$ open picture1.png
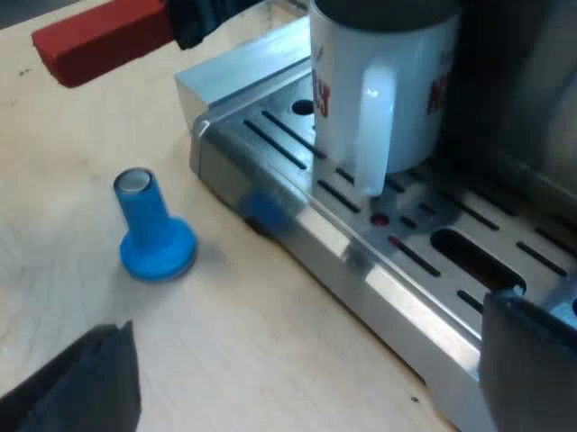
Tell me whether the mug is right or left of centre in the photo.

right

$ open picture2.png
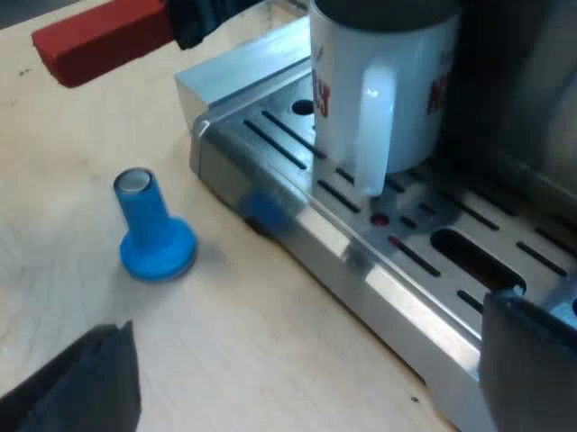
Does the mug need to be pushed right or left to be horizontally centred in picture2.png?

left

